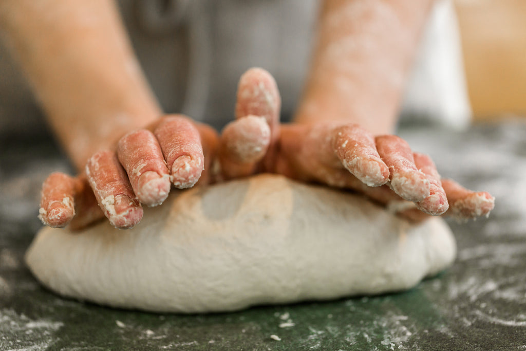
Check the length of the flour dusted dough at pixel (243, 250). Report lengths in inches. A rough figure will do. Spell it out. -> Ten inches
